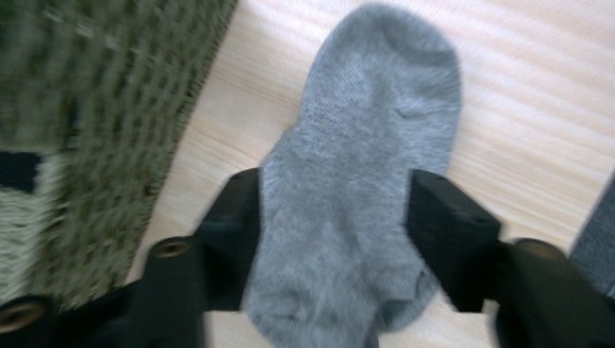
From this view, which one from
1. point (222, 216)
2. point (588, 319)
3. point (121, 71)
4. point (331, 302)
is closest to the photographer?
point (588, 319)

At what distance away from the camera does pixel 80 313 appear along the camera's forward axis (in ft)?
0.192

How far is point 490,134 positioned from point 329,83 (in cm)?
8.1

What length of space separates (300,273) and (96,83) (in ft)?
0.328

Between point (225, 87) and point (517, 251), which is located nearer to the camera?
point (517, 251)

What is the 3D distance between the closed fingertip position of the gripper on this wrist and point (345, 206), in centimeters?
2.1

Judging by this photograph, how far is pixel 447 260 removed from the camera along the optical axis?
76mm

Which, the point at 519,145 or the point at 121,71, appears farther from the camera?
the point at 519,145

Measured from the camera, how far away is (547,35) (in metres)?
0.139

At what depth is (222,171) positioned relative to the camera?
6.34 inches

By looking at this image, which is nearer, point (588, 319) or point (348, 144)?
point (588, 319)

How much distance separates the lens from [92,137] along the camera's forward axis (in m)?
0.102

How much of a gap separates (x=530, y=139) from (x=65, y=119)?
7.12 inches

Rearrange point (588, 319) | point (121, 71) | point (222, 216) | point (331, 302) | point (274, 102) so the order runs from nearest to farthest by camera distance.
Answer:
point (588, 319) → point (222, 216) → point (121, 71) → point (331, 302) → point (274, 102)

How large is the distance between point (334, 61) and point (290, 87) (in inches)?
1.31

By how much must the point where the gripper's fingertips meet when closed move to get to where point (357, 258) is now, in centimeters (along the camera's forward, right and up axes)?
(1.4, 1.2, -2.5)

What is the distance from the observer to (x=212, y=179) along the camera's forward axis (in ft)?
0.531

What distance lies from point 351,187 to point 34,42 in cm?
10.8

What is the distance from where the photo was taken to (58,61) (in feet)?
0.266

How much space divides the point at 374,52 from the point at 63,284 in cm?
15.0

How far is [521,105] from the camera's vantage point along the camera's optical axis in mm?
143

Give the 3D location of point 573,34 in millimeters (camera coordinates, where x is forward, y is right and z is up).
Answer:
(138, 118, 62)

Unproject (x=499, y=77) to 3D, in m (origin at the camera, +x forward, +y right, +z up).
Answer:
(0.143, 0.088, 0.045)

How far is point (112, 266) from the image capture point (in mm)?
151

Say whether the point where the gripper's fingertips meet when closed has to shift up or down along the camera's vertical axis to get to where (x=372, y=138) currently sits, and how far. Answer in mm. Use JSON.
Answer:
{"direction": "up", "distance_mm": 23}

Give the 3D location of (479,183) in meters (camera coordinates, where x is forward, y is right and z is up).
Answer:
(0.148, 0.082, -0.004)

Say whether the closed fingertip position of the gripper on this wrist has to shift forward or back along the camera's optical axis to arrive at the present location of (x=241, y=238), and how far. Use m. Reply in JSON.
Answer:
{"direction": "back", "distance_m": 0.038}
